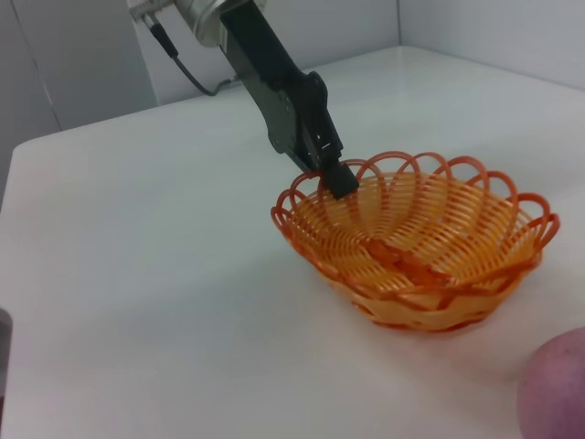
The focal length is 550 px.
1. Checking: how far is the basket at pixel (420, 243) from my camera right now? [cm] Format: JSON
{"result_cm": 35.3}
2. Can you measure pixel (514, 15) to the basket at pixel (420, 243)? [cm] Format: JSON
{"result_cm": 41.1}
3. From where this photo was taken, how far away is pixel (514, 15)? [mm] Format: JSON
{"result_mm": 634}
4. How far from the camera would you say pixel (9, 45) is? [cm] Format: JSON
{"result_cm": 95.2}
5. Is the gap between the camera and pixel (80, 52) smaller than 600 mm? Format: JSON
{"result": false}
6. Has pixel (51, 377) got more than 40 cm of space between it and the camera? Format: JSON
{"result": false}
